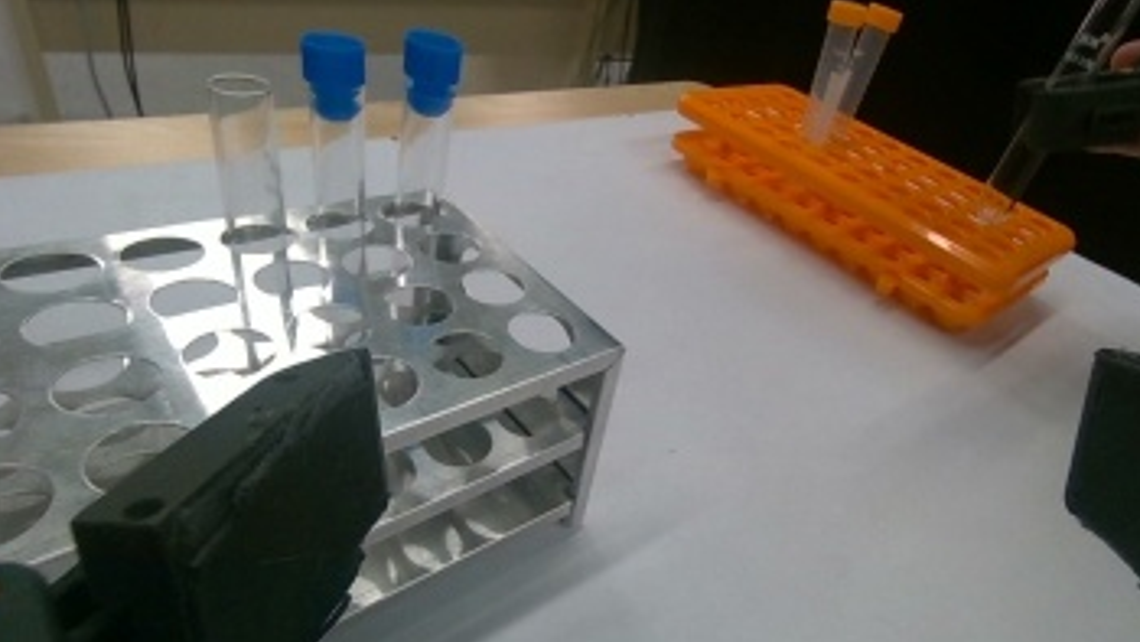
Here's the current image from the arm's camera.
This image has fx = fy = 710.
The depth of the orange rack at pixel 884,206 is 40cm.
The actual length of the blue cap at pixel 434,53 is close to 2cm.
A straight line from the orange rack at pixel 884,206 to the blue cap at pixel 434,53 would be 28cm long.
